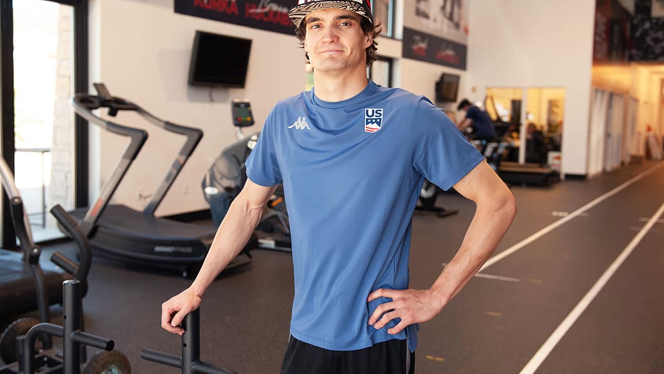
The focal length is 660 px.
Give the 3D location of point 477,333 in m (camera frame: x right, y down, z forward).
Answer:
(0.88, 0.88, 4.01)

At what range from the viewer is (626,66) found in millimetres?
18685

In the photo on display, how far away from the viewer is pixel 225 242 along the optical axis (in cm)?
170

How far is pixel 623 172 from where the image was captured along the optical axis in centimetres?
1652

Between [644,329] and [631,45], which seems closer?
[644,329]

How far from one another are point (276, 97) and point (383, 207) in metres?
7.78

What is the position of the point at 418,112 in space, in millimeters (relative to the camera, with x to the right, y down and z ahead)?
(193, -165, 1475)

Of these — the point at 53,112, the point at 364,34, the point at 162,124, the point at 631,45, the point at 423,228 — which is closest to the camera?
the point at 364,34

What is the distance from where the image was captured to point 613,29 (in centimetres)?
1625

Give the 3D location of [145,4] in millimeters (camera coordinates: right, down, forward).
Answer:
(-1978, -1941, 6997)

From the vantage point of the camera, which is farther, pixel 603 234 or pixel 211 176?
pixel 603 234

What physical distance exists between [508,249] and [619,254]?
104 cm

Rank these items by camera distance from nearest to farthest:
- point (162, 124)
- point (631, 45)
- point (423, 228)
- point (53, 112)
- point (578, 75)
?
point (162, 124)
point (53, 112)
point (423, 228)
point (578, 75)
point (631, 45)

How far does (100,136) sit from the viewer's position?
21.8 ft

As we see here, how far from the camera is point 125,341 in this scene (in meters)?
3.72

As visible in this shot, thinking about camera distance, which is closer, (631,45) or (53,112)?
(53,112)

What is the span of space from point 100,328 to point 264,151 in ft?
8.86

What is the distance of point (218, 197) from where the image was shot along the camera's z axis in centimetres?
608

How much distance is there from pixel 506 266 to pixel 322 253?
4.59m

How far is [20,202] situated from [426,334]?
7.85ft

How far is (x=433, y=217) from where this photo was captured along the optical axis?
8.62 m

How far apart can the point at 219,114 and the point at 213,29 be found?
1.04 metres

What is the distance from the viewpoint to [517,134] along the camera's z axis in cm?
1530
